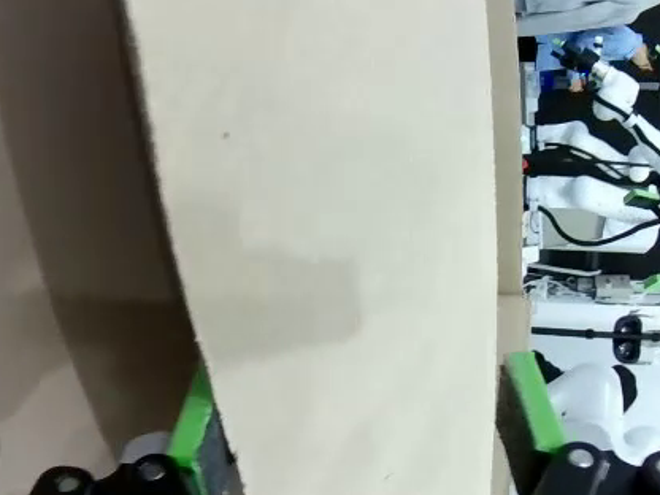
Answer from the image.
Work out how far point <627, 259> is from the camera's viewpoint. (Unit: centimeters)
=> approx. 443.2 centimeters
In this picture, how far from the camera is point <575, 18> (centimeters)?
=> approx. 244.0 centimeters
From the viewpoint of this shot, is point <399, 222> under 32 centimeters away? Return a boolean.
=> true
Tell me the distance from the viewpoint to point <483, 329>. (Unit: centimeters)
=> approx. 20.4 centimeters
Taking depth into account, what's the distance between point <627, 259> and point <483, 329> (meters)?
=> approx. 4.892 meters
